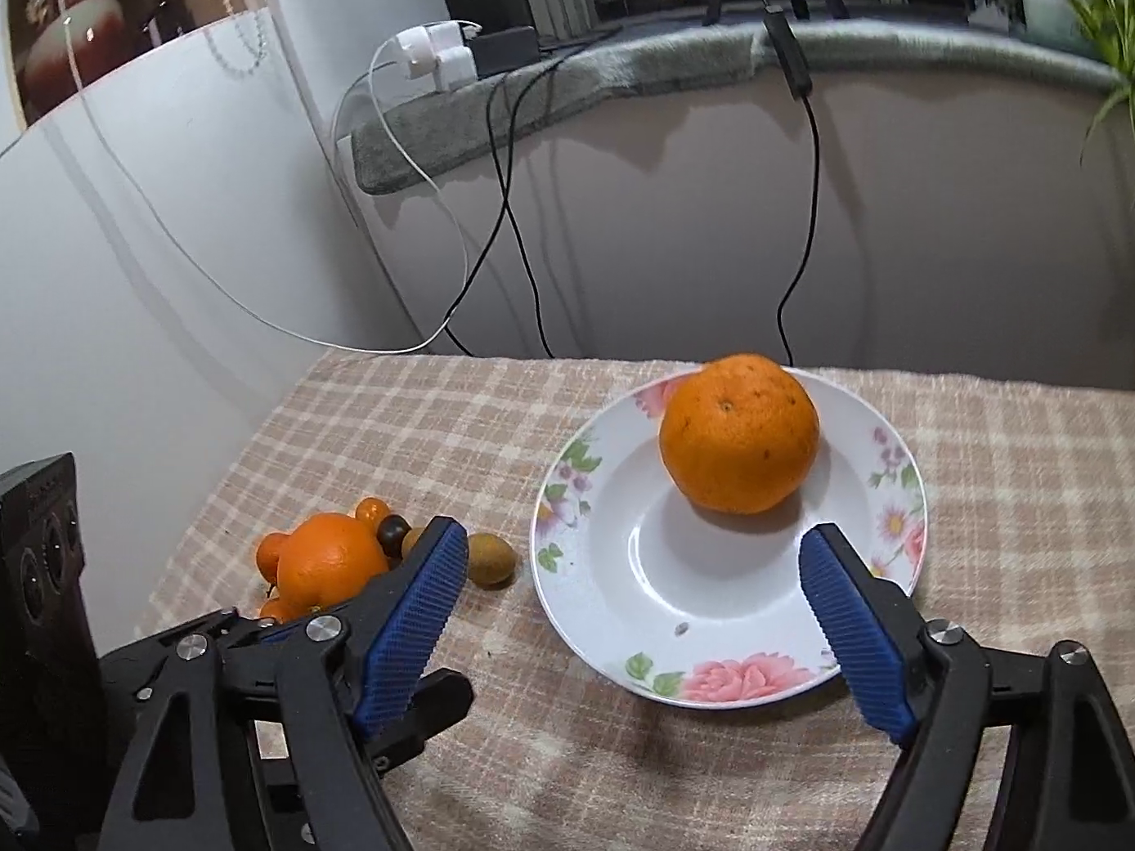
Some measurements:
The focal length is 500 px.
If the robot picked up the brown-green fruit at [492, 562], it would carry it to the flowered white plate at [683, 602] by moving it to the right in the frame.
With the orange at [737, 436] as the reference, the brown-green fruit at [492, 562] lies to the left in the picture.
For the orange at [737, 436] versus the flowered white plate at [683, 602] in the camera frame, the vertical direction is up.
